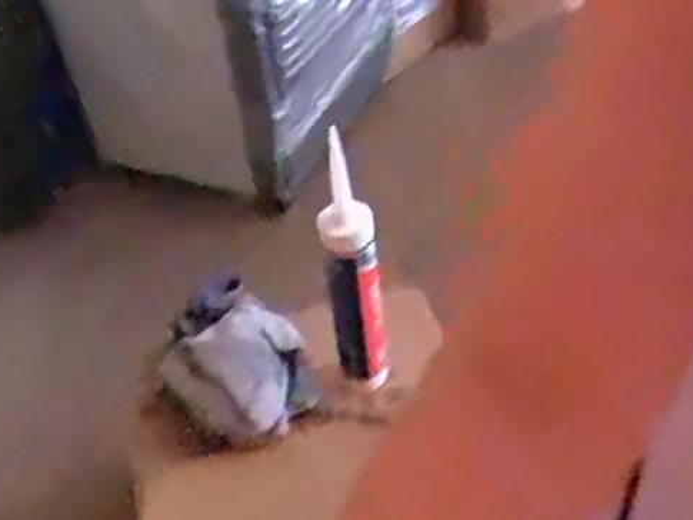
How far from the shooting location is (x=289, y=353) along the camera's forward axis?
0.940m

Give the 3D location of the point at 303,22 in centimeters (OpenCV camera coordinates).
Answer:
(-5.9, -32.7, 122.5)

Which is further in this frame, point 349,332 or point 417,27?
point 417,27

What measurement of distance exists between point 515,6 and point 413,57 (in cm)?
27.3

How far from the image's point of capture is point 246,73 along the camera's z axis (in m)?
1.165

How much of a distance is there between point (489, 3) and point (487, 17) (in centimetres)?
3.3

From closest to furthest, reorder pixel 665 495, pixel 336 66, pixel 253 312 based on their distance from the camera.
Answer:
pixel 665 495 → pixel 253 312 → pixel 336 66

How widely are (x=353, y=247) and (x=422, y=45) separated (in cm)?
101.2

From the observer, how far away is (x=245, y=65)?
1160 mm

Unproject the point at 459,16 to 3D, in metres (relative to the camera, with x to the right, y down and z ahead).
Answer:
(0.225, -0.486, 1.779)

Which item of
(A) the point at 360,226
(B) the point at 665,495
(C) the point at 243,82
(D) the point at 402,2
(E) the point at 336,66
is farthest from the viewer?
(D) the point at 402,2

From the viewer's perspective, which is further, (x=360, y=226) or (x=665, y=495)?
(x=665, y=495)

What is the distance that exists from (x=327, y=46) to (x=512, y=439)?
0.678 m

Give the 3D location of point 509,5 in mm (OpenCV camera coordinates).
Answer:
(332, -520, 1817)

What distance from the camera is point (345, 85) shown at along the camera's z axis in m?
1.411

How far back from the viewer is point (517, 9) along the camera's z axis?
183.0cm

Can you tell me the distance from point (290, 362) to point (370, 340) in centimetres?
9.1

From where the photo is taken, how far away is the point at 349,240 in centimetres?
79.7

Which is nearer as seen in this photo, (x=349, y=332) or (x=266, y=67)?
(x=349, y=332)

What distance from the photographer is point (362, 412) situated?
903 millimetres

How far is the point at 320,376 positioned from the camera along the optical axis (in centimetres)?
93.2

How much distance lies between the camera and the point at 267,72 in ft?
3.908

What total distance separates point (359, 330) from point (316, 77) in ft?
1.816
